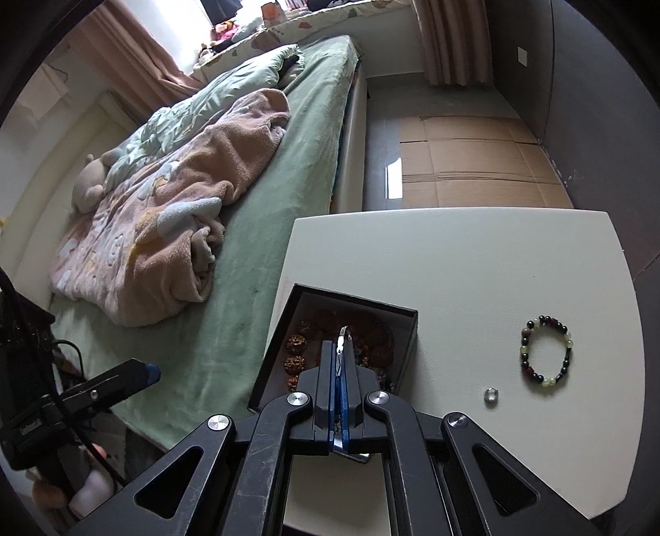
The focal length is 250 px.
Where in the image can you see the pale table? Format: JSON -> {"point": [474, 264]}
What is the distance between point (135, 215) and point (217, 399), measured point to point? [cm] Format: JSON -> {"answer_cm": 42}
